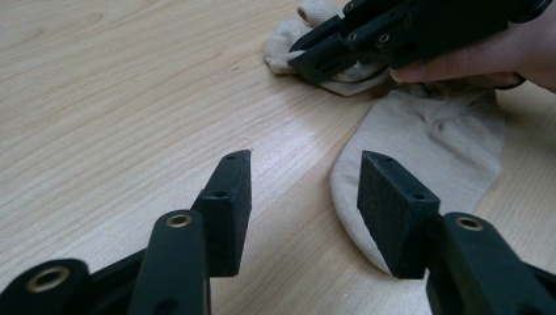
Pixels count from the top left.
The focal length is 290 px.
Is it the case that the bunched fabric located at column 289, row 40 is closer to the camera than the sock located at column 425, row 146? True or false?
False
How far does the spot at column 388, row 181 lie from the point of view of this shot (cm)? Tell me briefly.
Depth: 8.2 centimetres.
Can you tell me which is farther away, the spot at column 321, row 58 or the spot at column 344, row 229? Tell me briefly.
That's the spot at column 321, row 58.
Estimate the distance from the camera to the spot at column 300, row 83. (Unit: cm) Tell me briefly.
I'd say 20.9 centimetres.
